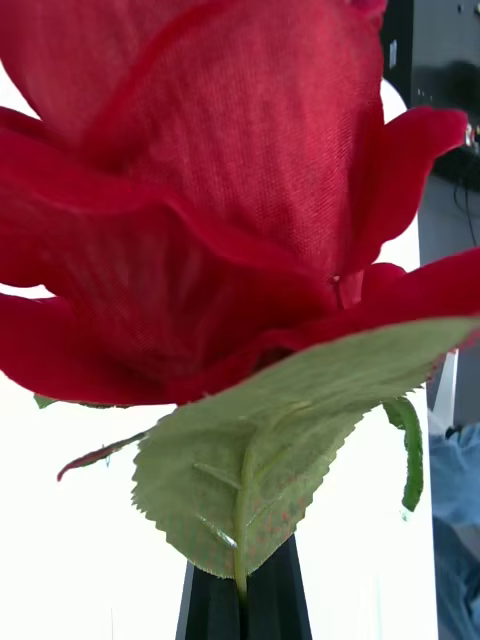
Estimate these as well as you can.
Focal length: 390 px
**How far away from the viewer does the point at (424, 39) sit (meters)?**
approx. 1.274 metres

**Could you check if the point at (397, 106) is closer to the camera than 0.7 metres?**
yes

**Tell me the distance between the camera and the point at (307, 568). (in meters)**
approx. 0.275 metres

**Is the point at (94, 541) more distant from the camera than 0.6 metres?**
no

